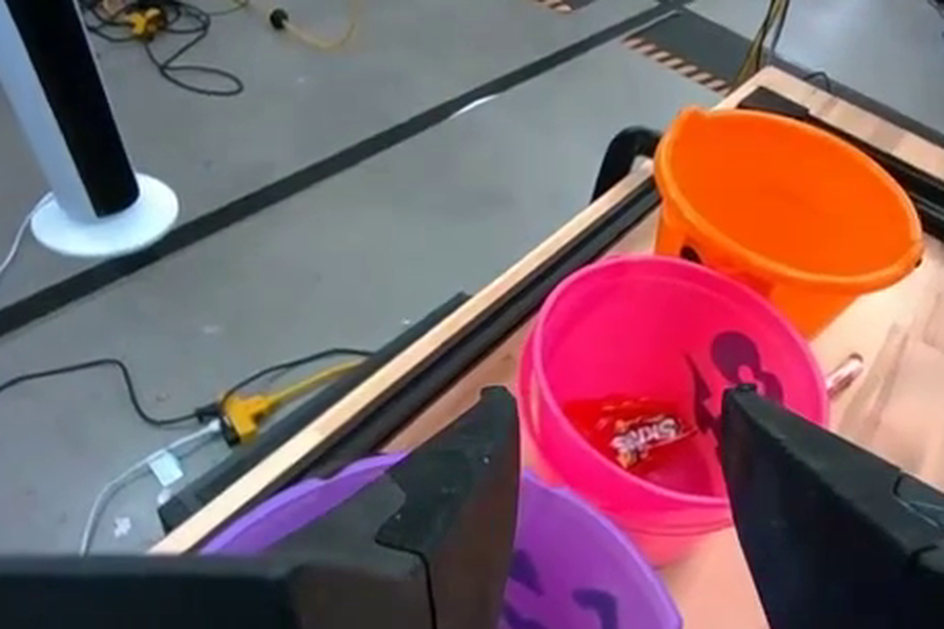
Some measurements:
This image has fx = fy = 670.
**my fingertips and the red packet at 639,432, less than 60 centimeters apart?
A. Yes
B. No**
A. Yes

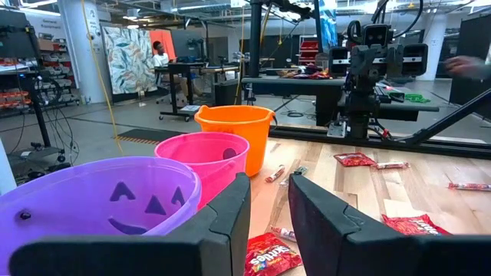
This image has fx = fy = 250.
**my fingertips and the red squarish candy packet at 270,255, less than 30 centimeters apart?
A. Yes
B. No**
A. Yes

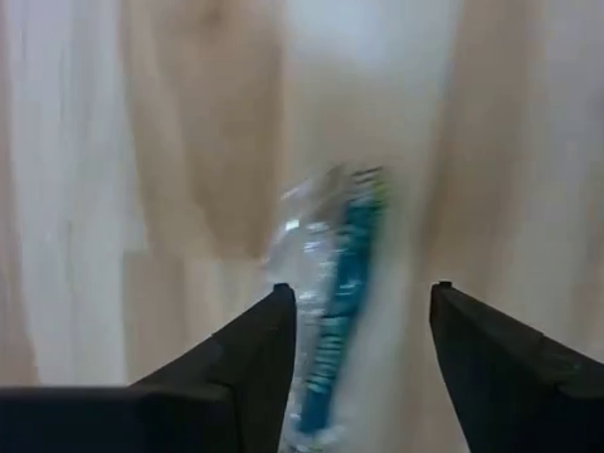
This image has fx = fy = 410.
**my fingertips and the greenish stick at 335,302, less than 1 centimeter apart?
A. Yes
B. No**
B. No

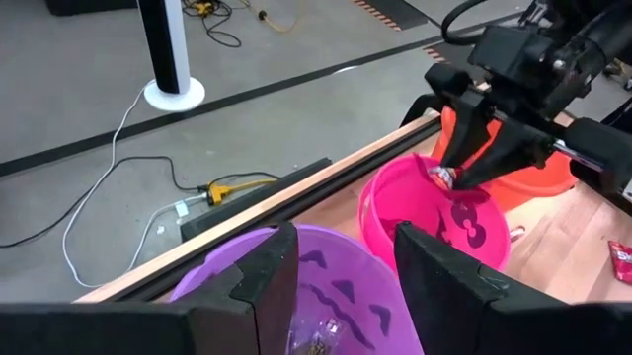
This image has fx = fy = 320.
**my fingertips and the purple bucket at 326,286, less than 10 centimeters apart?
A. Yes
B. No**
B. No

